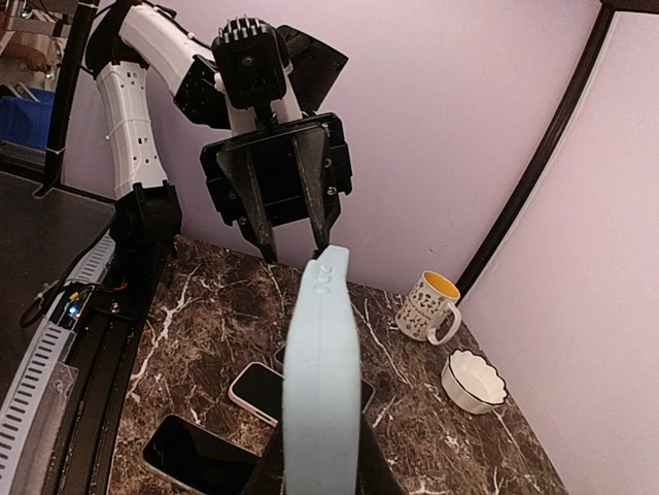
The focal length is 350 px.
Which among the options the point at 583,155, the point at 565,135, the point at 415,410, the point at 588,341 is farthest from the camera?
the point at 565,135

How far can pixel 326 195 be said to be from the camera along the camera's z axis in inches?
9.18

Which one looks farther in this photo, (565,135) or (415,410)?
(565,135)

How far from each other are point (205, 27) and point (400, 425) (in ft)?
2.347

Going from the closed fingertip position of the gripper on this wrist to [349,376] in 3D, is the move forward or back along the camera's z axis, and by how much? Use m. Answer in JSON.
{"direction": "back", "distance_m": 0.042}

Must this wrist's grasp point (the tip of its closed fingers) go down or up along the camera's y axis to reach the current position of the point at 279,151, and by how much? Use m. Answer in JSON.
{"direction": "up", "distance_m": 0.115}

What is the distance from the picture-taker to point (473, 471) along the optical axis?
417 mm

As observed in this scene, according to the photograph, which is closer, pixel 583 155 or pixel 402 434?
pixel 402 434

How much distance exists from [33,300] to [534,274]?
0.940m

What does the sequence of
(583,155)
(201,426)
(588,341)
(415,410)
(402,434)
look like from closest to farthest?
(201,426) → (402,434) → (415,410) → (588,341) → (583,155)

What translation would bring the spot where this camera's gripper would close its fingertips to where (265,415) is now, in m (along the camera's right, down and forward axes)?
(-0.064, 0.142, 0.284)

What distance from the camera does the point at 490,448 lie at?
0.474m

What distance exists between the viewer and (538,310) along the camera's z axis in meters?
0.675

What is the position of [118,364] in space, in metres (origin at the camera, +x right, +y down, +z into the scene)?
(-0.236, 0.136, 0.354)

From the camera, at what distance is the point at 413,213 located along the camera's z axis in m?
0.782

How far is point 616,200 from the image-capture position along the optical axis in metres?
0.546

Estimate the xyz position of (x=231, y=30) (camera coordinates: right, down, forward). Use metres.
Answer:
(-0.048, -0.118, 0.162)

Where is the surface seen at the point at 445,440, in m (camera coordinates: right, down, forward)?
(0.191, 0.292, 0.459)

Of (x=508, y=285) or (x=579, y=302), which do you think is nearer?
(x=579, y=302)

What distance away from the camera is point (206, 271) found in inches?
22.90

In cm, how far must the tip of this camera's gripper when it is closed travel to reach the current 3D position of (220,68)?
17.9

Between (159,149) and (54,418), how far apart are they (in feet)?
1.650

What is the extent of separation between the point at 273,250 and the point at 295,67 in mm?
168

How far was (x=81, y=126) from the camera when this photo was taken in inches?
21.49

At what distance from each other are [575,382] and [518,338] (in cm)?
18.4

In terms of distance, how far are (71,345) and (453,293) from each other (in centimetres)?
64.2

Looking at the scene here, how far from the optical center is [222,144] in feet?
0.743
